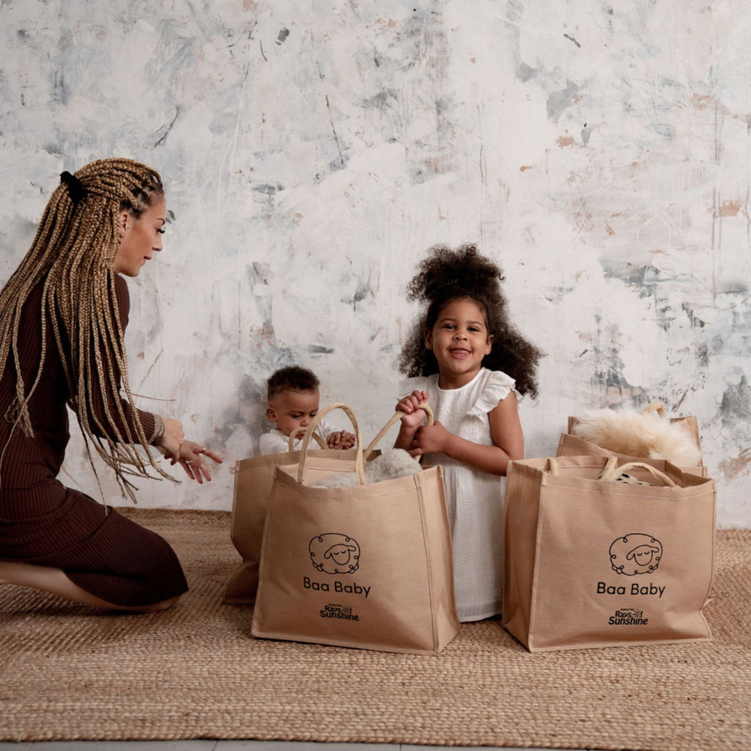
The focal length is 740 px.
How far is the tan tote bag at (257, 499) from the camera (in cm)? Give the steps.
Edges: (332, 451), (226, 603)
Actual size ~ 41.8 cm
Size in the image = sqrt((332 - 226)**2 + (603 - 451)**2) = 185 px
Distance from the camera = focal length * actual size / size in the image = 740 * 41.8 / 185 = 167.2 cm
